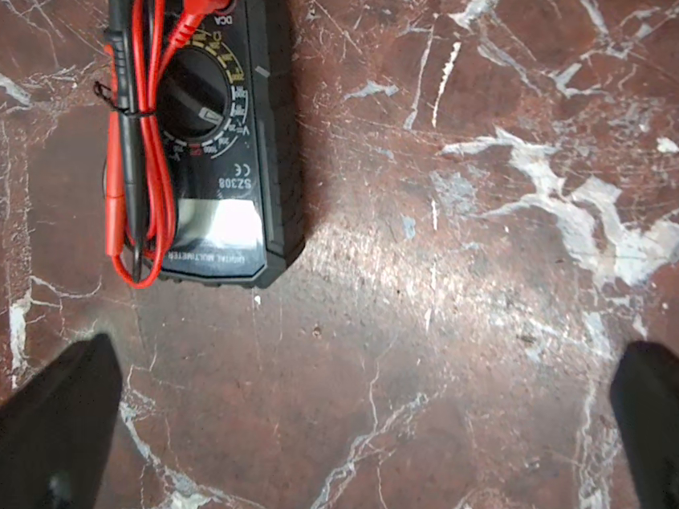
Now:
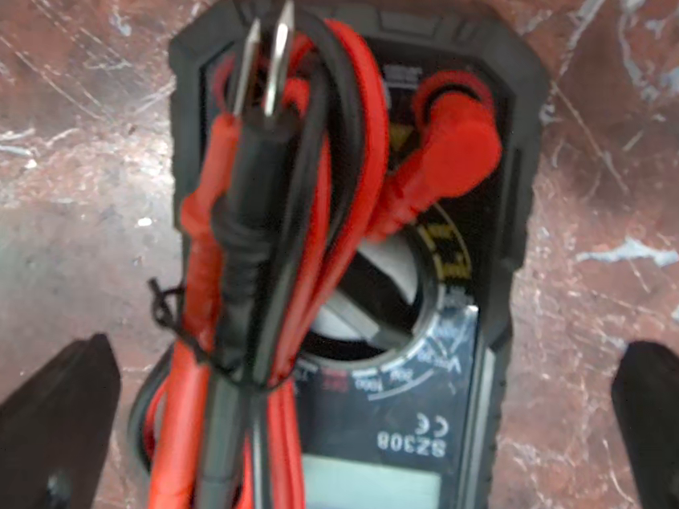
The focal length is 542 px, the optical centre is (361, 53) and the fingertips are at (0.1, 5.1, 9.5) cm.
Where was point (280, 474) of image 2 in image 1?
[153, 165]
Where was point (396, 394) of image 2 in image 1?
[223, 153]
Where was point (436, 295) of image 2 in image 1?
[230, 92]
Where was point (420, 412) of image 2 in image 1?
[236, 162]
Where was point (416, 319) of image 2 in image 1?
[225, 107]
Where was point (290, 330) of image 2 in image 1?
[142, 85]
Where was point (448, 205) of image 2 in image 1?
[227, 42]
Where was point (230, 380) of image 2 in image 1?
[125, 115]
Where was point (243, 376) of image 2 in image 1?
[130, 112]
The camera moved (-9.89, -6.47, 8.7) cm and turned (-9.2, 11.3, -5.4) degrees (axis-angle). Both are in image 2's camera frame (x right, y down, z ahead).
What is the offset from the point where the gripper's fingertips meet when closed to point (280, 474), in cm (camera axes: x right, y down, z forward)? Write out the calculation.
In image 1: (153, 165)
Lens distortion: small
With the camera's turn undone = (153, 165) rotated by (9.2, -11.3, 5.4) degrees = (17, 56)
Disparity in y = 56 − 474 = -418 px
Pixels from centre = 56 − 53 = 3 px
Depth = (focal length × move down − pixels from centre × move ahead) ÷ disparity = (542 × (-6.47) − 3 × 8.7) ÷ (-418) = (-3506.74 − 26.1) ÷ (-418) = -3532.84 ÷ (-418) = 8.5 cm
Right of the camera ≈ -1.3 cm
Down from the camera ≈ 6.1 cm
Offset = (right, down, depth) − fingertips = (-1.3, 6.1, 8.5) − (0.1, 5.1, 9.5) = (-1.4, 1.0, -1.0) cm
If I closed now, would that point be between the fingertips? yes
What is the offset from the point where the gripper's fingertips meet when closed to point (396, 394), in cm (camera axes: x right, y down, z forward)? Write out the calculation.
In image 1: (223, 153)
Lens distortion: small
With the camera's turn undone = (223, 153) rotated by (9.2, -11.3, 5.4) degrees = (99, 49)
Disparity in y = 49 − 394 = -345 px
Pixels from centre = 49 − 53 = -4 px
Depth = (focal length × move down − pixels from centre × move ahead) ÷ disparity = (542 × (-6.47) − (-4) × 8.7) ÷ (-345) = (-3506.74 − (-34.8)) ÷ (-345) = -3471.94 ÷ (-345) = 10.1 cm
Right of the camera ≈ 0.6 cm
Down from the camera ≈ 5.9 cm
Offset = (right, down, depth) − fingertips = (0.6, 5.9, 10.1) − (0.1, 5.1, 9.5) = (0.5, 0.8, 0.6) cm
If I closed now, would that point be between the fingertips? maybe
